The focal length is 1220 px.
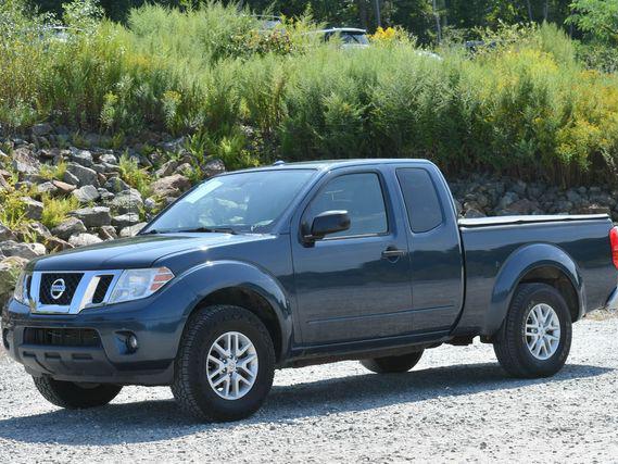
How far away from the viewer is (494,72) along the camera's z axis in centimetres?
2200

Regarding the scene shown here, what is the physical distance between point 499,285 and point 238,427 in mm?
3005

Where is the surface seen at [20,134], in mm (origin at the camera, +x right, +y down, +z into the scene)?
(-4699, -1590, 19913)

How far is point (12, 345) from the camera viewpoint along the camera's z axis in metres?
8.43

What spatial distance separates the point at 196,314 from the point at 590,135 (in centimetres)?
1444

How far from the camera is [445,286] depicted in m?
9.60

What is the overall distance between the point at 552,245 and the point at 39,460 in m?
5.20

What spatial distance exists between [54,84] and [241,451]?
14616mm

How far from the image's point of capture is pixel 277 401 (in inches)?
368

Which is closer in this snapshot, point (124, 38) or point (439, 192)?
point (439, 192)

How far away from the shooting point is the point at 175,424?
8204mm

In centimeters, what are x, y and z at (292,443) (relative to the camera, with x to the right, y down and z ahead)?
(-10, 127, 735)

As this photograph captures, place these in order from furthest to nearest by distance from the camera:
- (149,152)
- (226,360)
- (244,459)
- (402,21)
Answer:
(402,21), (149,152), (226,360), (244,459)

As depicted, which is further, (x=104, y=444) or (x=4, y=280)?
(x=4, y=280)

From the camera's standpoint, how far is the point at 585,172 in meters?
21.5

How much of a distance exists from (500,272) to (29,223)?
918cm

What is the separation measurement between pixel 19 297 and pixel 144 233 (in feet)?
3.93

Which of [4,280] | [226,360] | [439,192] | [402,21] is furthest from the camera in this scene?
[402,21]

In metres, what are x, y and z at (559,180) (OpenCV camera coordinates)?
(4.44, -0.90, 21.63)

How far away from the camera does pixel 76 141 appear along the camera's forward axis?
791 inches

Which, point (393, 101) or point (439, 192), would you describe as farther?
point (393, 101)

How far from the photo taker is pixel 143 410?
29.8ft

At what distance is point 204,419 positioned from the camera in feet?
26.4
